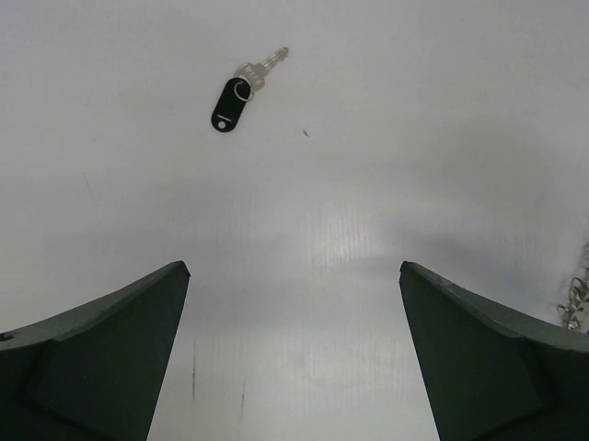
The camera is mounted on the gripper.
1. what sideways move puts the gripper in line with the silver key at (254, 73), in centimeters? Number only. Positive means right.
-3.4
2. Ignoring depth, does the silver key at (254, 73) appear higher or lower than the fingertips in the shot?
higher
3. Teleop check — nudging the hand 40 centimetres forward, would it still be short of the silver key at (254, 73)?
no
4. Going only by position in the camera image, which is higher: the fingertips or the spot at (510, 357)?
the fingertips
